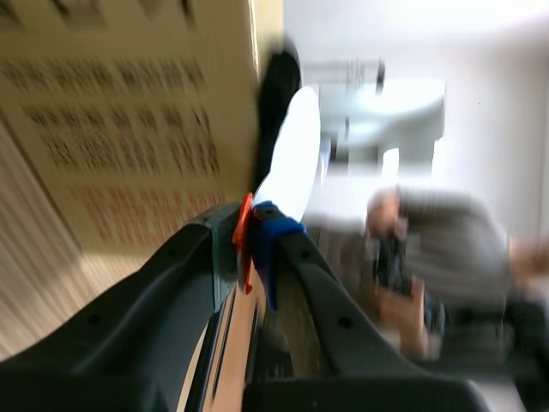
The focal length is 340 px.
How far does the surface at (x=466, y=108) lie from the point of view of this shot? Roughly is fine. around 2.3 m
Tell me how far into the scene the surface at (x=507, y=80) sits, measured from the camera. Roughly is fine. around 2.3 m
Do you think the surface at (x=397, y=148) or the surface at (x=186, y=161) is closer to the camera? the surface at (x=186, y=161)
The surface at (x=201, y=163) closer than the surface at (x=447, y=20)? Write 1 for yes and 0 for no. 1
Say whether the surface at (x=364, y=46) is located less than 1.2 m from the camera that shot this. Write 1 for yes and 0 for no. 0
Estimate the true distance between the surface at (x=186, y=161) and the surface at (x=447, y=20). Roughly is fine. around 2.3 m
